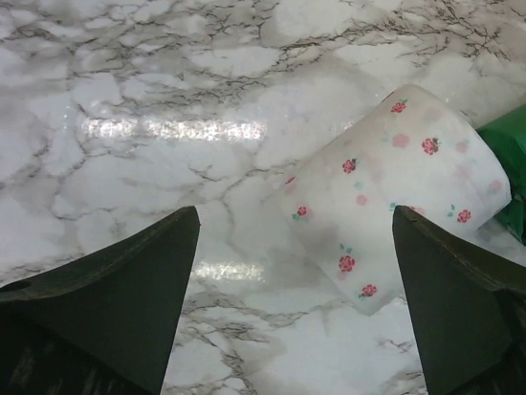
Would the white paper towel roll require a move to the left to line up with the stationary gripper?
yes
Assess: does a 40 mm forward motion of the gripper take the fingertips past the white paper towel roll?
no
